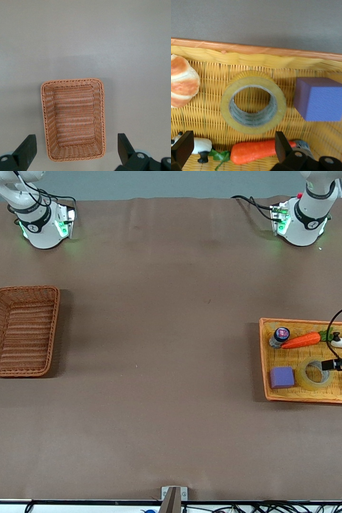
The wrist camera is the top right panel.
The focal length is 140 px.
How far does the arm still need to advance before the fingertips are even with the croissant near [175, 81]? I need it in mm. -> 64 millimeters
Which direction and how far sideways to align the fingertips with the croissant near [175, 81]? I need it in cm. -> 9.9 centimeters left
